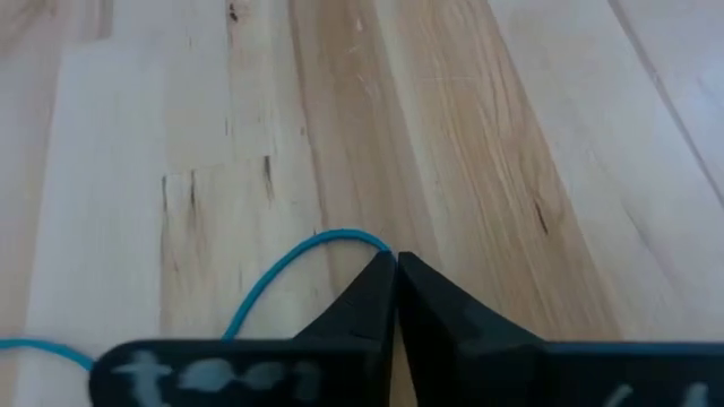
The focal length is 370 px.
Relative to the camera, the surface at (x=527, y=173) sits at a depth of one hundred nine millimetres.
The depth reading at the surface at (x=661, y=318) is ninety-five millimetres.
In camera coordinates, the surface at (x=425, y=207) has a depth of one hundred nine millimetres.
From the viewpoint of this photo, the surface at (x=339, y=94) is one hundred twenty-two millimetres away.
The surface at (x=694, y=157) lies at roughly one hundred five millimetres from the camera.
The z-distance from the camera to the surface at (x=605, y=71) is one hundred seventeen millimetres.
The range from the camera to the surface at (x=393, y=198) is one hundred ten millimetres.
